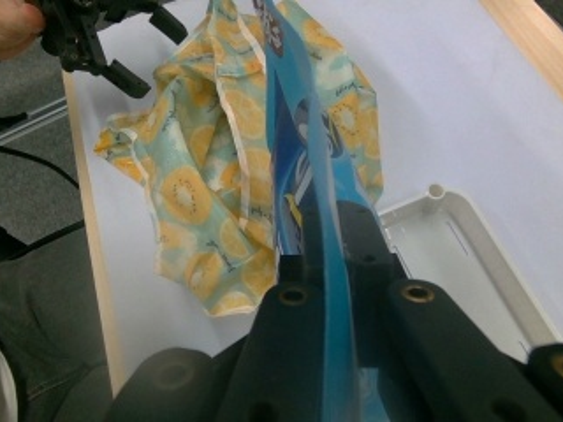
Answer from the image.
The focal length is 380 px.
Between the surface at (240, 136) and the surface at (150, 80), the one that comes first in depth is the surface at (240, 136).
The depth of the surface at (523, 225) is 34.0 cm.
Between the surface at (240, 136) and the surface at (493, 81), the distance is 28.6 cm.
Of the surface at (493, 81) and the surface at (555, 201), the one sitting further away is the surface at (493, 81).
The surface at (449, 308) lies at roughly 6.8 cm from the camera.
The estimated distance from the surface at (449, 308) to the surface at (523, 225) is 33.4 cm.
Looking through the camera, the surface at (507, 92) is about 39.0 cm away.
